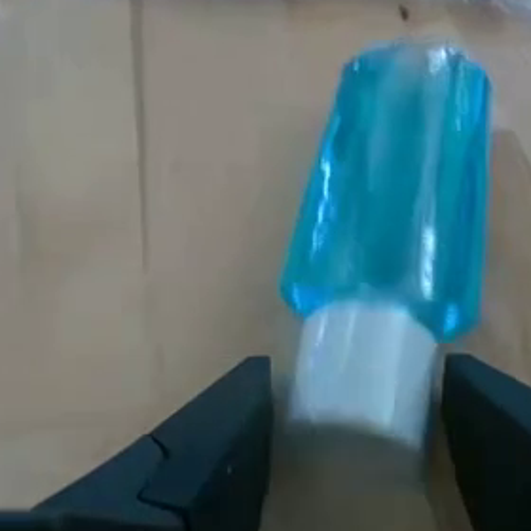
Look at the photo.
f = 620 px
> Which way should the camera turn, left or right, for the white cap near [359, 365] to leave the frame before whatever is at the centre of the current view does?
left
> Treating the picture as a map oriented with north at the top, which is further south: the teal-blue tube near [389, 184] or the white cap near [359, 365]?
the white cap
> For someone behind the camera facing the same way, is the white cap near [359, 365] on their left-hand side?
no
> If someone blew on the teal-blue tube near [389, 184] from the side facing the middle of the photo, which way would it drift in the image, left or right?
right
